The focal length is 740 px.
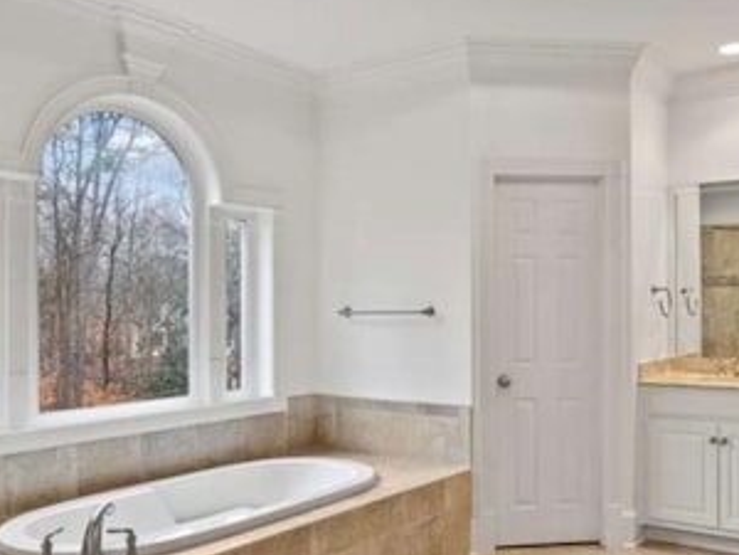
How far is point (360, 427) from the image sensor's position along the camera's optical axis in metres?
4.10

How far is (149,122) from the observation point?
148 inches

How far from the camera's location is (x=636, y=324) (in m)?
3.66

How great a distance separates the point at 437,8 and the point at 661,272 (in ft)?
6.11

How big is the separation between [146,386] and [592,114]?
2575mm

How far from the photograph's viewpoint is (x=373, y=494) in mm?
3229

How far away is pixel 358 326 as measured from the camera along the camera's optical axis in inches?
164

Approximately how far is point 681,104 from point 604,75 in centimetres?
67

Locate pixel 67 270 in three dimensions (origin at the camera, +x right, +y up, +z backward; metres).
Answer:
(-1.28, 0.03, -3.49)

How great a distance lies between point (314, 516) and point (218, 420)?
105 centimetres

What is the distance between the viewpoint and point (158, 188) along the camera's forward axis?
3.78m

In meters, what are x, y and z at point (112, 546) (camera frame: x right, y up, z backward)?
(-0.84, -0.91, -2.66)

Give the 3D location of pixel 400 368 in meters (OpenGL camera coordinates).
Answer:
(0.19, -0.49, -3.97)

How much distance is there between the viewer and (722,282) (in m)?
3.85

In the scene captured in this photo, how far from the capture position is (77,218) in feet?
11.6

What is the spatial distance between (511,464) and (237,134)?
2209 millimetres

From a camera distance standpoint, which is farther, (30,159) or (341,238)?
(341,238)

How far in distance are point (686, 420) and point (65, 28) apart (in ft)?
11.0

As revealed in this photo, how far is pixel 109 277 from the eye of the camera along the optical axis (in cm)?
362

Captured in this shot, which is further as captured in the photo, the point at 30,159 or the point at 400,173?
the point at 400,173
